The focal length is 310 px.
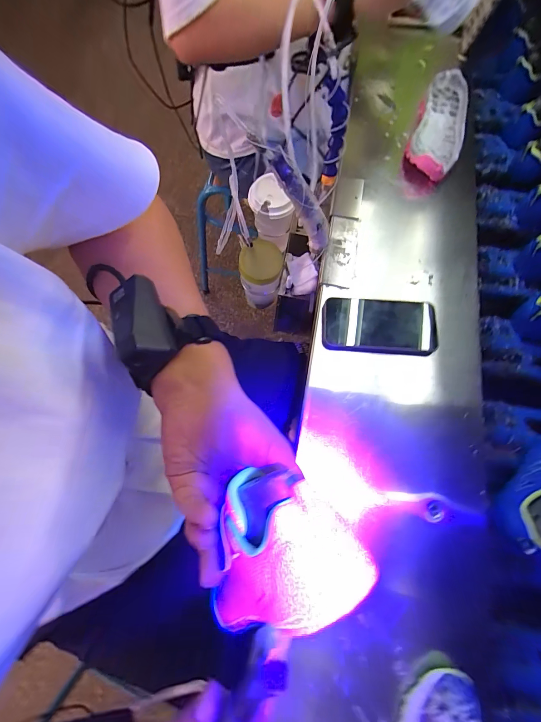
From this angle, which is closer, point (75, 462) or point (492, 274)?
point (75, 462)

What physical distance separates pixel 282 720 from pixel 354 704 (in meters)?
0.081

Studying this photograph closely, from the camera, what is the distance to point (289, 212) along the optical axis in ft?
1.803

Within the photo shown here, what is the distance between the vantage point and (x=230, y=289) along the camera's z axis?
52.70 inches

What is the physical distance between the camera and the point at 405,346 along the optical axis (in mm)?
445

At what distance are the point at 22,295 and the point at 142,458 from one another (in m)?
0.219

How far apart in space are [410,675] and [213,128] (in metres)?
0.956

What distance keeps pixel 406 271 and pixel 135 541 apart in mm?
532

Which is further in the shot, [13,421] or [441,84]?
[441,84]

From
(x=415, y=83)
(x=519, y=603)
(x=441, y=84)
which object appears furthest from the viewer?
(x=415, y=83)

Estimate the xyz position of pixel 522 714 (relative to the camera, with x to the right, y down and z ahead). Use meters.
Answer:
(0.294, 0.413, 0.366)

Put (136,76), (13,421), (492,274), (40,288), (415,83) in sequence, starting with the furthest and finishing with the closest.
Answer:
1. (136,76)
2. (415,83)
3. (492,274)
4. (40,288)
5. (13,421)

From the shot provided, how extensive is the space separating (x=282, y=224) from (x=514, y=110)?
57.5 centimetres

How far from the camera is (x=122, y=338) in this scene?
18.7cm

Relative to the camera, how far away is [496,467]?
1.474 ft

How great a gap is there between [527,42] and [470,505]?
3.271 ft

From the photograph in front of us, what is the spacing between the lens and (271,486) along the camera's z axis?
0.182 m

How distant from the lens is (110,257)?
0.890ft

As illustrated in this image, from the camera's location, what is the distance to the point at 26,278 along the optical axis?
0.628 feet

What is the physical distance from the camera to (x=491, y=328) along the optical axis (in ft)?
1.705

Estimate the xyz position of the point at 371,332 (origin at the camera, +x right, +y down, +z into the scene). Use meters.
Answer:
(0.145, -0.042, 0.452)

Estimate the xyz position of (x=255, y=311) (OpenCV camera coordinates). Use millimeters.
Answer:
(-63, -211, 1343)

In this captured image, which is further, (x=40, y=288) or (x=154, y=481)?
(x=154, y=481)
